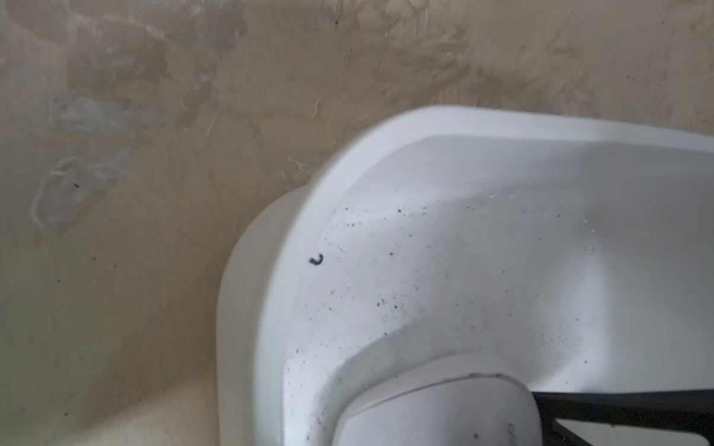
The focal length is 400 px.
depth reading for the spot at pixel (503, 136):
0.119 m.
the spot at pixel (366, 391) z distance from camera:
0.150 m.
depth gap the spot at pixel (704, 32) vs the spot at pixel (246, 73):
0.189 m.
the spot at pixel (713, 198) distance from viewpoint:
0.200 m.
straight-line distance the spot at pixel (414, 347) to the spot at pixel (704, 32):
0.310 m.
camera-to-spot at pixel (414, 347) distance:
0.167 m.
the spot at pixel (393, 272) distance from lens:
0.162 m.
